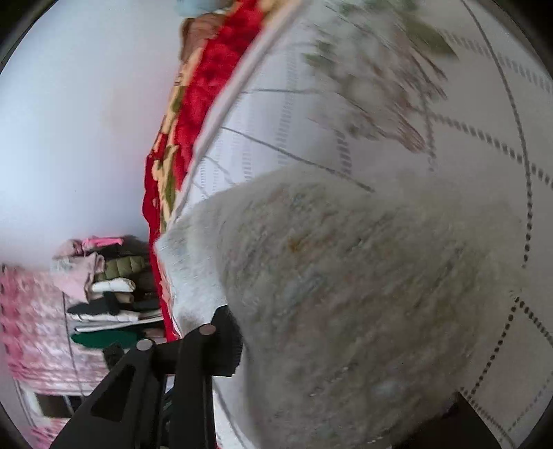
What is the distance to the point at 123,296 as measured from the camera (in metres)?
1.247

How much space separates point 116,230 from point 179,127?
1.376 metres

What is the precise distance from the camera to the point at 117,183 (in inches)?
40.27

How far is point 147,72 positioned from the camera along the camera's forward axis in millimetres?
562

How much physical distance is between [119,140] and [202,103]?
74.1 cm

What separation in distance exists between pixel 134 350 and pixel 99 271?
5.550ft

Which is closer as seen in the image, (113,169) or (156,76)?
(156,76)

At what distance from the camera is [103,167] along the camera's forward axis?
0.872 metres

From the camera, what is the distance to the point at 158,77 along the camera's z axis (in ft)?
2.005

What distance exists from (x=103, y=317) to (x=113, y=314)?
10.2 cm

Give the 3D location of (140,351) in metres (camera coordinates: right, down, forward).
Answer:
(-0.053, 0.046, 0.062)

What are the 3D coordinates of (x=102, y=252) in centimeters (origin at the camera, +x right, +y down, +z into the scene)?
(-139.4, 14.9, 130.5)

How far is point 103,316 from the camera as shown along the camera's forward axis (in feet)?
3.599

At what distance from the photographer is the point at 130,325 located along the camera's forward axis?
120.5cm

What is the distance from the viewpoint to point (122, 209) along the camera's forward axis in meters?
1.228

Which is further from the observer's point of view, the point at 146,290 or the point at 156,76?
the point at 146,290

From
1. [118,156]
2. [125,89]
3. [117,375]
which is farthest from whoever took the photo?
[118,156]
